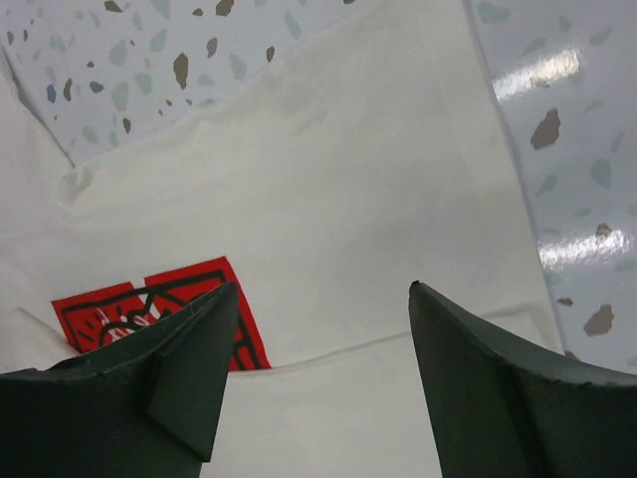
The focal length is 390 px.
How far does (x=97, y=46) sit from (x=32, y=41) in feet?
0.251

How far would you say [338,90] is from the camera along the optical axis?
10.09 inches

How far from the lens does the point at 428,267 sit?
0.869 ft

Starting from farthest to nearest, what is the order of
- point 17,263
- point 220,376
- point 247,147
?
point 17,263 → point 247,147 → point 220,376

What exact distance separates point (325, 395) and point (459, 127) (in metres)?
0.229

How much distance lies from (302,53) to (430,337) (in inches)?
8.45

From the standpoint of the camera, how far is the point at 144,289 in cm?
36.9

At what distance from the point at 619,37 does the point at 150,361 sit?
0.255m

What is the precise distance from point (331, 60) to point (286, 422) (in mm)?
297

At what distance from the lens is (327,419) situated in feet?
1.082

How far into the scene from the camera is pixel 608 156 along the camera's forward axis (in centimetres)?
21.2

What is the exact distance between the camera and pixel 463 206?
24.7 cm

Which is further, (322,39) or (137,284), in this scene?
(137,284)

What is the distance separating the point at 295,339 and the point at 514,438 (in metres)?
0.265

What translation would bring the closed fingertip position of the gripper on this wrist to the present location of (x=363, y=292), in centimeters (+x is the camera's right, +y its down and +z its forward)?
(2.9, 1.7, 13.8)

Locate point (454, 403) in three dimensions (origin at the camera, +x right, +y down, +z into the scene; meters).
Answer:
(0.032, 0.039, 0.096)

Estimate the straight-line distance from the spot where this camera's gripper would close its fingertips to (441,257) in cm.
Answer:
13.5

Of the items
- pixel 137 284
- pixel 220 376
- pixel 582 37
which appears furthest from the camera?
pixel 137 284

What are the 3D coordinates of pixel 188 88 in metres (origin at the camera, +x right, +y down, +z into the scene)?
(-0.105, -0.120, 0.296)

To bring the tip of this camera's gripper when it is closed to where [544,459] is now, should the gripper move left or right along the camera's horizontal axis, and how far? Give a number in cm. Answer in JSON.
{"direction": "right", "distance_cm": 3.6}

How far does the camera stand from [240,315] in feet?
1.097

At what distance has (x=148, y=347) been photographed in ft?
0.277

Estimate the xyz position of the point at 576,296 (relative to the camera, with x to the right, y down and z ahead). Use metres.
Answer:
(0.152, 0.031, 0.236)

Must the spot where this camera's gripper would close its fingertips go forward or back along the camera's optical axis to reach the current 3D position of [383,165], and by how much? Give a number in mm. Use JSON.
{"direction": "forward", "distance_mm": 109}

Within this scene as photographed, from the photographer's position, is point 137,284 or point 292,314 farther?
point 137,284

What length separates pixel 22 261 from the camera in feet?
1.408

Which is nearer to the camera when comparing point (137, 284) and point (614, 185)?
point (614, 185)
